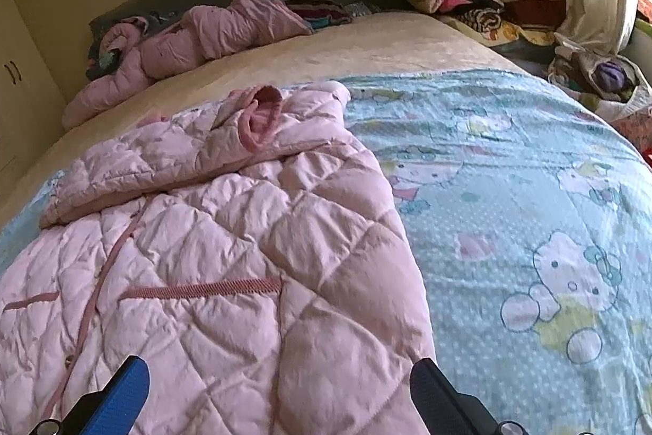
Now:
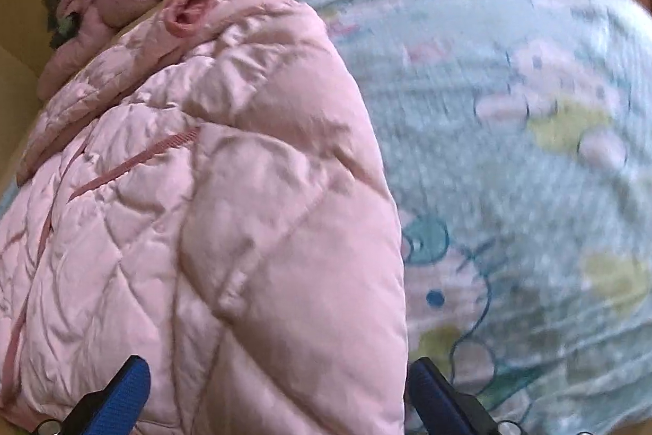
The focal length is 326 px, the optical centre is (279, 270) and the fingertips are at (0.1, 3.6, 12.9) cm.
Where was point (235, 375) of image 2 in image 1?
out of view
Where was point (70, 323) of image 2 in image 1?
[146, 433]
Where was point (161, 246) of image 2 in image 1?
[256, 394]
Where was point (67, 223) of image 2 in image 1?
[130, 324]
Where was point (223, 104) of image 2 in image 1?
[311, 268]
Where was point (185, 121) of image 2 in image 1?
[266, 265]
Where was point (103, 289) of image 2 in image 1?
[188, 413]
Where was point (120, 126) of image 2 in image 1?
[188, 235]
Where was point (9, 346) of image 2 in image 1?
[33, 410]
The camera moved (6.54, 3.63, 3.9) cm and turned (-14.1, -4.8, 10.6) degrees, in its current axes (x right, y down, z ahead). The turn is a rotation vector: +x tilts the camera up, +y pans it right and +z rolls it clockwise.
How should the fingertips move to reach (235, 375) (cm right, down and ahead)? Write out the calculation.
In image 1: out of view, so can't triangulate
Depth by eye ≈ 9.6 cm
Right of the camera = (x − centre x) × depth ÷ focal length = (235 − 279) × 9.6 ÷ 326 = -1.3 cm
Down from the camera = (y − centre y) × depth ÷ focal length = (375 − 270) × 9.6 ÷ 326 = 3.1 cm
From the fingertips = (right, down, depth) − fingertips = (-1.3, 3.1, 9.6) − (0.1, 3.6, 12.9) = (-1.4, -0.5, -3.3) cm
Would the fingertips close on that exact spot? maybe
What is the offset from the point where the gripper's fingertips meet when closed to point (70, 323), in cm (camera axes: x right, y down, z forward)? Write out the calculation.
In image 1: (146, 433)
Lens distortion: too large to triangulate
Depth by eye ≈ 14.7 cm
Right of the camera ≈ -11.2 cm
Down from the camera ≈ 2.8 cm
From the fingertips = (right, down, depth) − fingertips = (-11.2, 2.8, 14.7) − (0.1, 3.6, 12.9) = (-11.3, -0.8, 1.8) cm
Would the fingertips close on that exact spot? no
